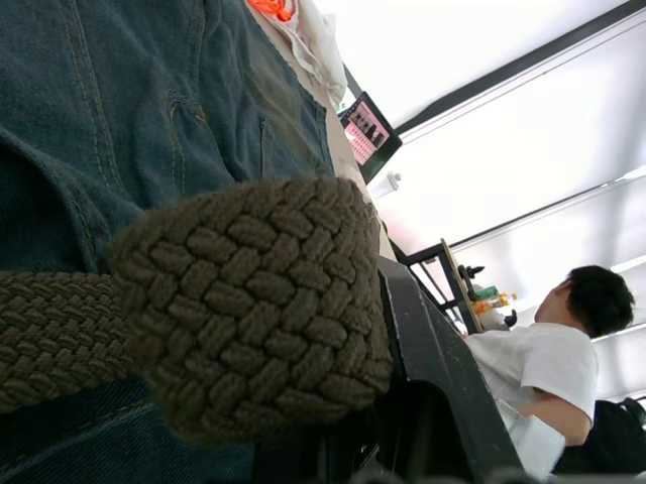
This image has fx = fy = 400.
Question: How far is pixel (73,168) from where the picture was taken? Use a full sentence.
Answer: Along the camera's viewing axis, pixel (73,168) is 5.8 in out.

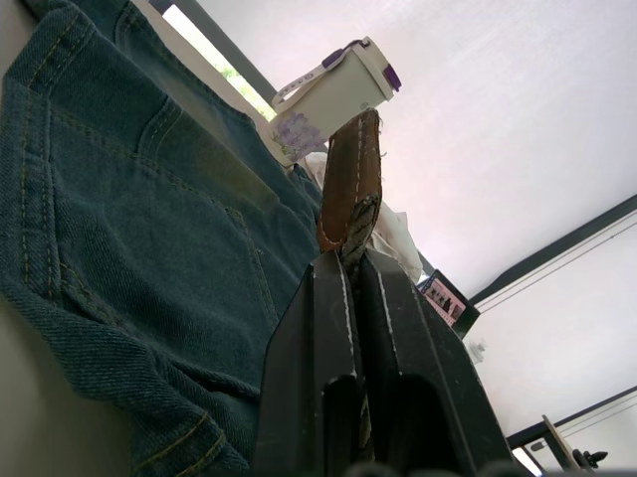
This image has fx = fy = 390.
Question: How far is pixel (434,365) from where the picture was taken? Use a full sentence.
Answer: Along the camera's viewing axis, pixel (434,365) is 2.4 in out.

